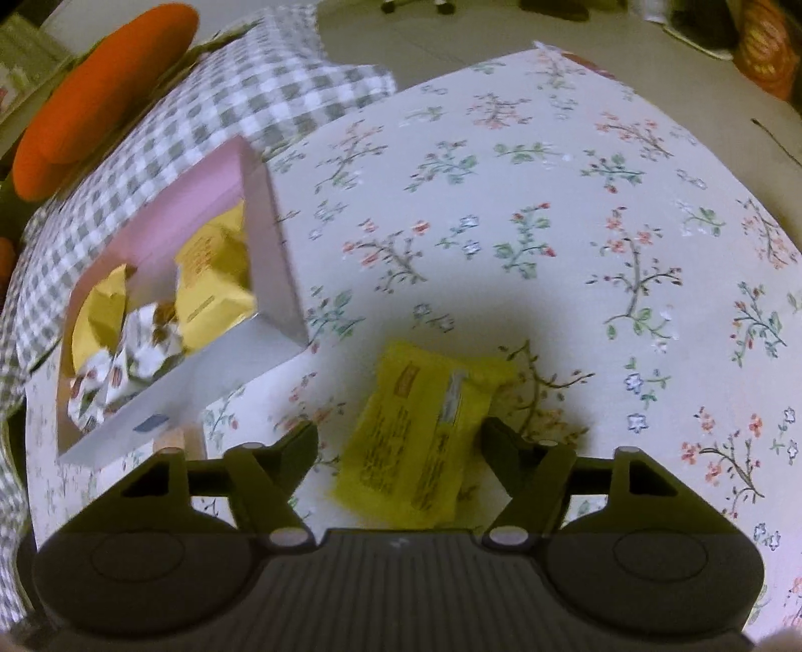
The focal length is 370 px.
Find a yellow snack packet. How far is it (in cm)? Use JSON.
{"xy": [407, 451], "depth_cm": 12.6}
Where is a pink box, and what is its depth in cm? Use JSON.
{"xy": [163, 231], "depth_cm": 29.0}
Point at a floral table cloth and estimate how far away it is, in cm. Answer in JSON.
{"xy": [516, 209], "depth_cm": 19.6}
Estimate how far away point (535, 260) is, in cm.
18.0
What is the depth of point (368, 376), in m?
0.184
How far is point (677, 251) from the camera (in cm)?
15.7
